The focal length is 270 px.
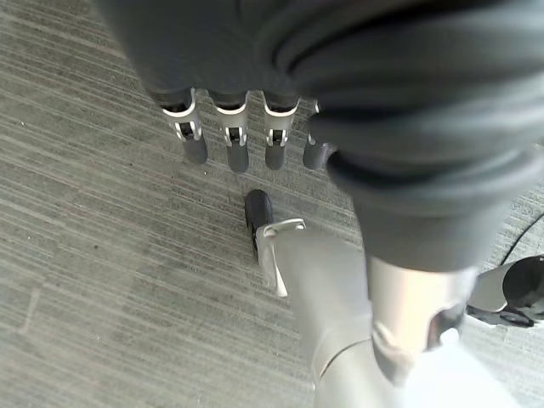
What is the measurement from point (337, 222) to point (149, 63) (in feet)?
2.13

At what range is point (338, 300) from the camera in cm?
21.8

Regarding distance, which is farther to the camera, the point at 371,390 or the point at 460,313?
the point at 371,390

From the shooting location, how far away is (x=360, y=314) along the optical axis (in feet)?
0.65

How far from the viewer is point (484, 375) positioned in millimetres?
143

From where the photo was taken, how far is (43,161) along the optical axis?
67.5 centimetres

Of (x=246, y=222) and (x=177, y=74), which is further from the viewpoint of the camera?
(x=246, y=222)

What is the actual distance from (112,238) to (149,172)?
19.5 cm

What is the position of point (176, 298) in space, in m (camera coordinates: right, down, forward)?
(-0.263, 0.204, 0.688)

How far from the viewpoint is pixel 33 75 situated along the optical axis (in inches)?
26.23

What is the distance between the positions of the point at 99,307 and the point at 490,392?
801 millimetres

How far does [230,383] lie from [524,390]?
826 millimetres

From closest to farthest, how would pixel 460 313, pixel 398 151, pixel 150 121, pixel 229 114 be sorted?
pixel 398 151
pixel 460 313
pixel 229 114
pixel 150 121

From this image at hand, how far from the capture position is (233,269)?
690 mm

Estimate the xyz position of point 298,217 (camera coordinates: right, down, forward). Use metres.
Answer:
(0.056, -0.008, 0.691)

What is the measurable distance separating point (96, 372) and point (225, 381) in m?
0.33

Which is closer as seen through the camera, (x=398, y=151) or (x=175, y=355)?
(x=398, y=151)

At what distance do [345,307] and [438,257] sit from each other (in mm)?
164

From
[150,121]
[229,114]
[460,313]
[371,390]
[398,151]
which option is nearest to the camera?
[398,151]

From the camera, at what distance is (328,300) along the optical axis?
222 millimetres

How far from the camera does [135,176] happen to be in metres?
0.68

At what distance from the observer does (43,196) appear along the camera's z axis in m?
0.68

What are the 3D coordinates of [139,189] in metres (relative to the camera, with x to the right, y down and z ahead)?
(-0.354, -0.081, 0.681)
